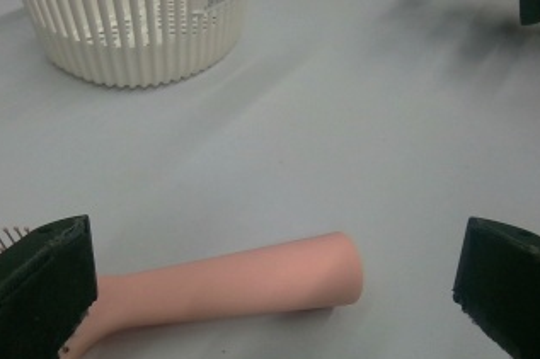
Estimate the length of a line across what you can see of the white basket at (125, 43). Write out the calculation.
True span ≈ 12.3 cm
Edges: (41, 43), (234, 43)
Span in pixels = 234 - 41 = 193 px
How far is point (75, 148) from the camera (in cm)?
20.4
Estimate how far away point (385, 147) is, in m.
0.23
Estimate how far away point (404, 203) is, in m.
0.21
